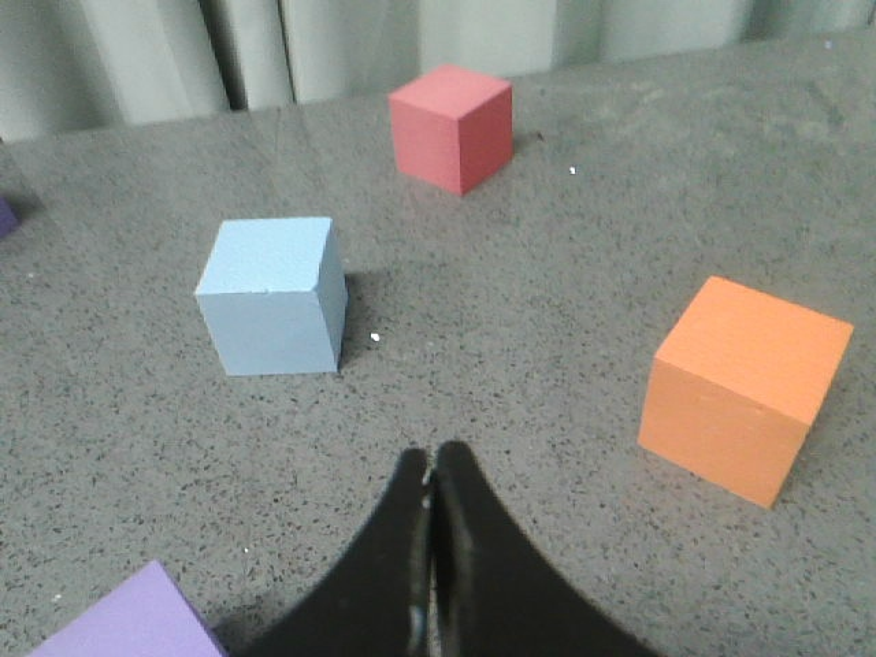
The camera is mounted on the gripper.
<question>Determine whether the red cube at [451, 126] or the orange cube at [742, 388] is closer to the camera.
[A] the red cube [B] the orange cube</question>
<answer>[B] the orange cube</answer>
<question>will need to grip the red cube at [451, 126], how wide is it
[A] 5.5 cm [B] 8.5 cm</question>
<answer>[B] 8.5 cm</answer>
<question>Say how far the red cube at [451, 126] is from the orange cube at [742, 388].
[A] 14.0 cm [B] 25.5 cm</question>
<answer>[B] 25.5 cm</answer>
